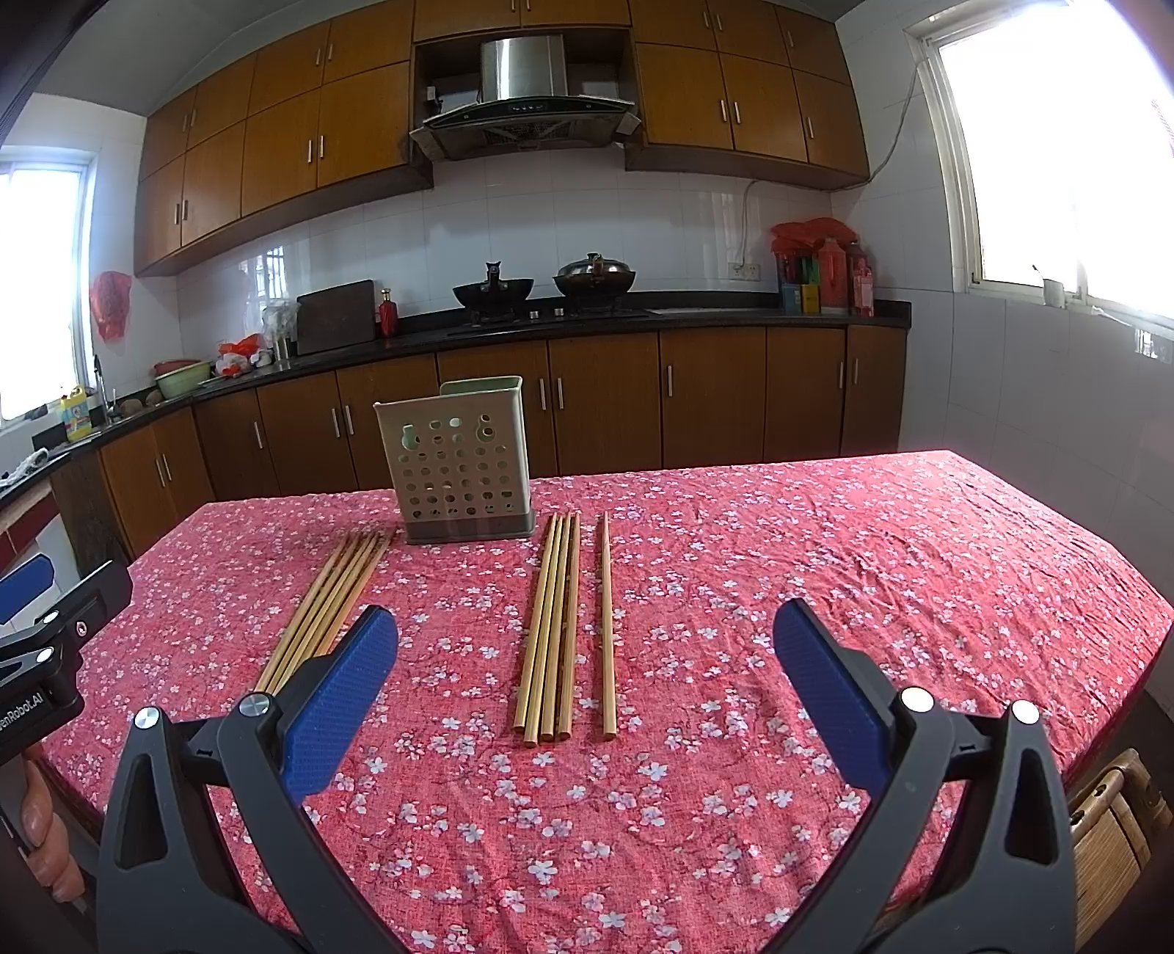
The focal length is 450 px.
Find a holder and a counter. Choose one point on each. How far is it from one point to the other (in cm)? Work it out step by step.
Holder: pixel (459, 459), depth ~ 39.1 cm
Counter: pixel (722, 313), depth ~ 158.0 cm
Gap across the image ~ 86.8 cm
Depth gap = 158.0 - 39.1 = 118.9 cm
Straight-line distance = sqrt(gap across the image**2 + depth gap**2) = sqrt(86.8**2 + 118.9**2) = 147.2 cm
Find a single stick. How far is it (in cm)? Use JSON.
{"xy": [606, 624], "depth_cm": 29.7}
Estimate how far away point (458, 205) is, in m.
1.718
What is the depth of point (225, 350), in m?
1.652
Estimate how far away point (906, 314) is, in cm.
151.2
